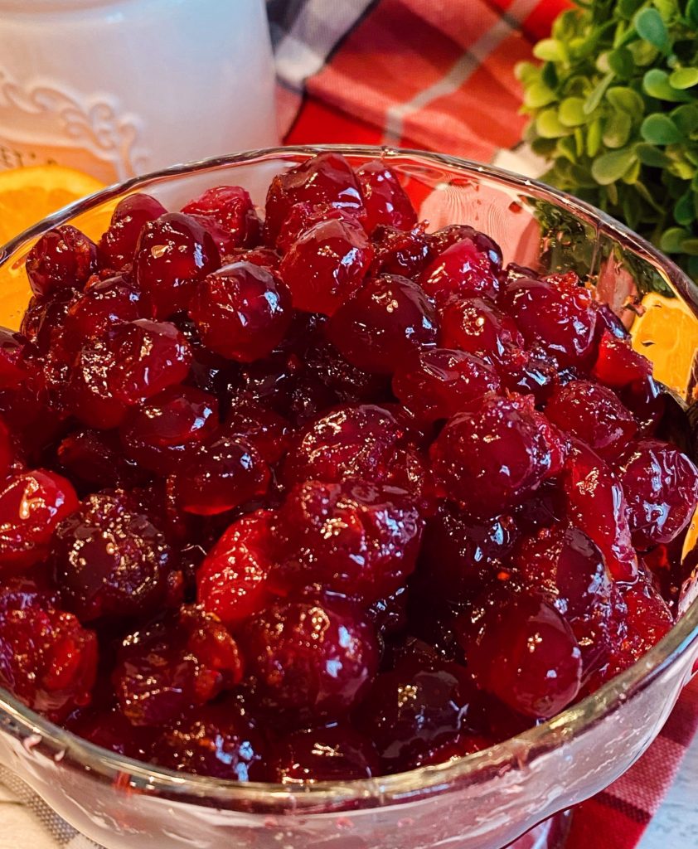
Query: Which sits in front relative to the camera, the point at x=583, y=439 or the whole cooked cranberry at x=348, y=538?
Result: whole cooked cranberry at x=348, y=538
Query: how far away is the point at x=249, y=393 from the camera in this shot
Give it in cm. Just the number.
Result: 20.3
Query: The point at x=194, y=719 — depth? Give it in cm. Just the number.
Result: 16.9
Query: Has the point at x=391, y=643 got more than 40 cm of space between it and the camera? Yes or no?
Result: No.
Query: What's the length of the vector from the point at x=249, y=393 to the whole cooked cranberry at x=348, y=538? Give it in cm. Just the number.
Result: 3.9
Query: What's the spatial distance between the point at x=194, y=719 and the point at x=391, y=643? Give it in cm. Just the number.
Result: 3.0
